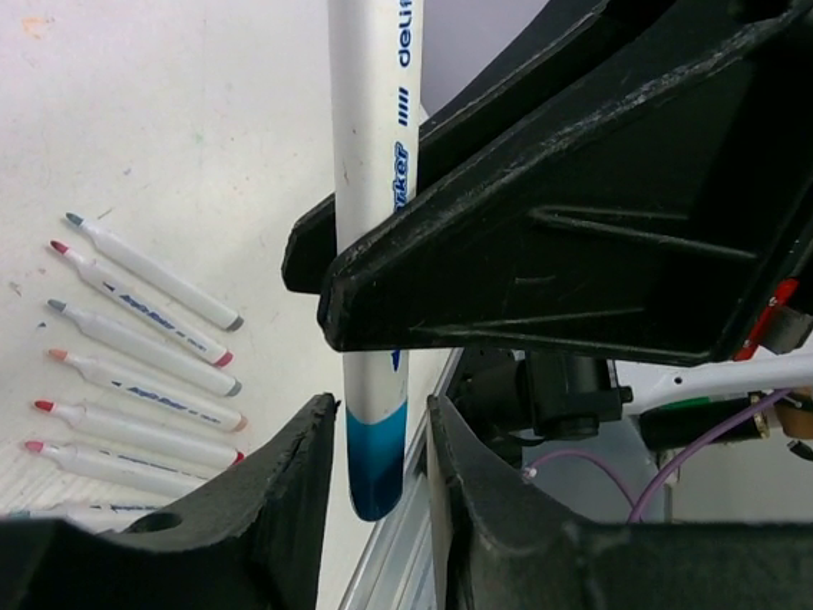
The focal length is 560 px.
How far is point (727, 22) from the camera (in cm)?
8.4
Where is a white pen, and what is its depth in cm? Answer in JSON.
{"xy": [198, 300], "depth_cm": 33.8}
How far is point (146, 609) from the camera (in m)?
0.046
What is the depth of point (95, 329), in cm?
28.5
